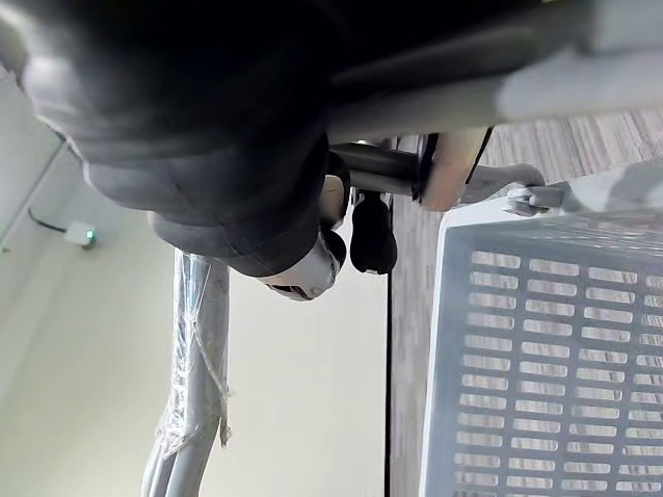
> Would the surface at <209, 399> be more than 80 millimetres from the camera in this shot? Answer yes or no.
Yes
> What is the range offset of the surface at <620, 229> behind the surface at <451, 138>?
57 millimetres
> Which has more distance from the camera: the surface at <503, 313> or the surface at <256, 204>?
The surface at <503, 313>
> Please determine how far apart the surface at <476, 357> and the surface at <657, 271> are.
137 millimetres
